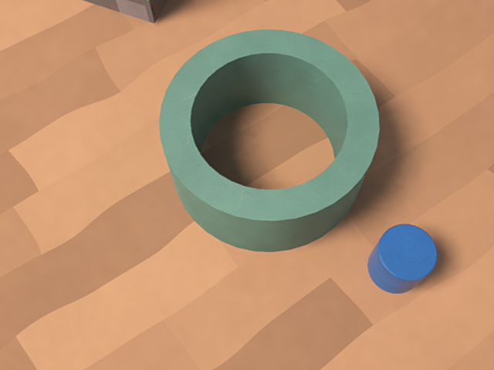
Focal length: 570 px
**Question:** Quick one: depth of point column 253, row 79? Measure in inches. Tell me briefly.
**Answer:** In this image, the depth of point column 253, row 79 is roughly 12.2 inches.

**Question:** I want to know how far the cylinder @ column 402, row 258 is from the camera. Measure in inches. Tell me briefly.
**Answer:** From the lens, the cylinder @ column 402, row 258 is about 10.4 inches away.

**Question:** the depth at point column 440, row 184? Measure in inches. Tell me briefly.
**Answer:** Along the camera's viewing axis, point column 440, row 184 is 12.2 inches out.

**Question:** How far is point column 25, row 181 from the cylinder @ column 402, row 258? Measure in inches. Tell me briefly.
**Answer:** The distance separating point column 25, row 181 and the cylinder @ column 402, row 258 is roughly 8.1 inches.

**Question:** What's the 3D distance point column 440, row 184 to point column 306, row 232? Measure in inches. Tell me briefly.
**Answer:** From point column 440, row 184 to point column 306, row 232 it is 3.4 inches.

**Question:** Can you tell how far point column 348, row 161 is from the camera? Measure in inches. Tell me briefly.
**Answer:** From where the picture was taken, point column 348, row 161 is about 10.4 inches away.

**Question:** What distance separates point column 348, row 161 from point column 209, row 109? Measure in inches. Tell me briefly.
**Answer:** The estimated distance from point column 209, row 109 to point column 348, row 161 is 3.4 inches.

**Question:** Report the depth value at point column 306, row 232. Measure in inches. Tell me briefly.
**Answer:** Point column 306, row 232 is at a depth of 10.9 inches.

